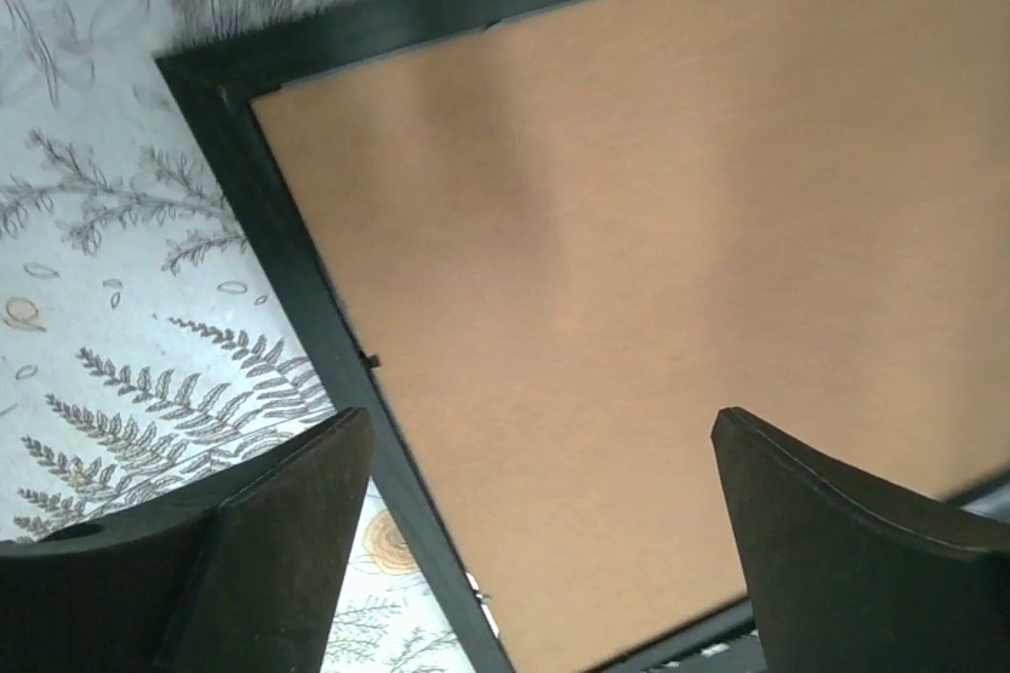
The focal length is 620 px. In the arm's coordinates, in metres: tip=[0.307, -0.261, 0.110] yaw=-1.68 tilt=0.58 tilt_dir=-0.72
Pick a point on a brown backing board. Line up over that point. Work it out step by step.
Brown backing board: at (672, 205)
Going straight down, the gripper lands at: (465, 298)
Gap right in the picture ≈ 0.080 m
Gap up in the picture ≈ 0.030 m
Picture right, in the arm's axes = (cos(yaw), sin(yaw)) = (cos(-1.68), sin(-1.68)) = (-0.109, -0.994)
Picture up, in the arm's axes = (-sin(yaw), cos(yaw)) = (0.994, -0.109)
Move = gap right * picture right + gap up * picture up = 0.080 * (-0.109, -0.994) + 0.030 * (0.994, -0.109) = (0.021, -0.083) m
Target = tip + move = (0.307, -0.261) + (0.021, -0.083) = (0.328, -0.344) m
Distance to move = sqrt(0.021^2 + (-0.083)^2) = 0.086 m
Lined up already (within 0.02 m)? 0.086 >= 0.02, so no
